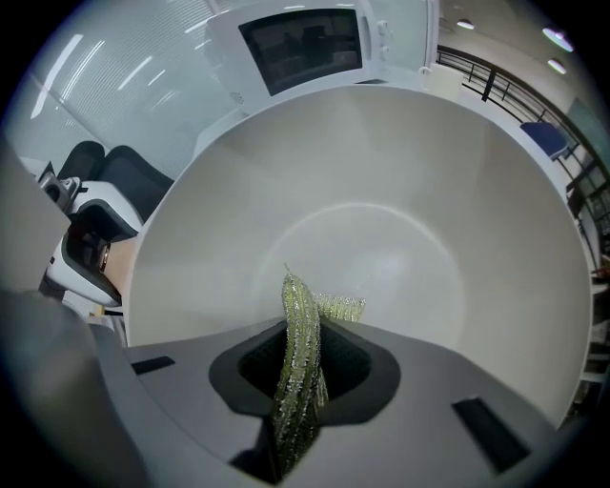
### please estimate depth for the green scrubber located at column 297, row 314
About 86 mm

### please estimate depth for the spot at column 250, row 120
About 87 mm

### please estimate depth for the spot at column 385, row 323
About 102 mm

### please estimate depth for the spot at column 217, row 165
About 98 mm

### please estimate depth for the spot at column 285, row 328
About 84 mm

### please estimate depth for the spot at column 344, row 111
About 91 mm

